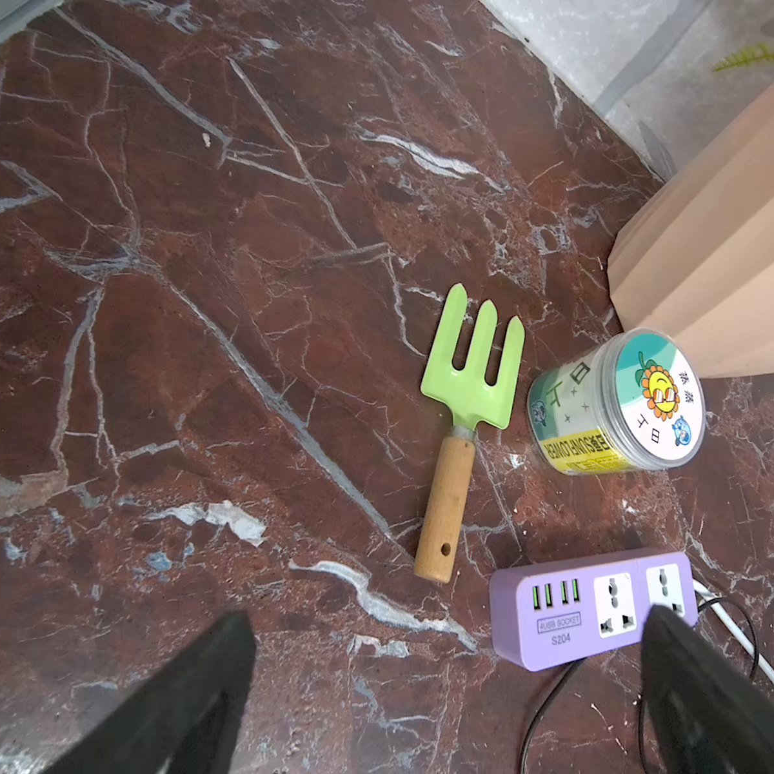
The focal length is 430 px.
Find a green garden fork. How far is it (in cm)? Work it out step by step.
Position in the image: (481, 401)
Opposite edges: (417, 575), (492, 302)
Size in the image = √((492 − 417)² + (575 − 302)²) = 283 px
Actual size ≈ 18.7 cm
Distance = focal length × actual size ÷ size in the image = 430 × 18.7 ÷ 283 = 28.4 cm
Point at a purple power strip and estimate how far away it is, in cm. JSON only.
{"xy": [545, 630], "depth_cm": 26.2}
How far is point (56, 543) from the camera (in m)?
0.197
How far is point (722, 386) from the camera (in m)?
0.447
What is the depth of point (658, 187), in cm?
47.3
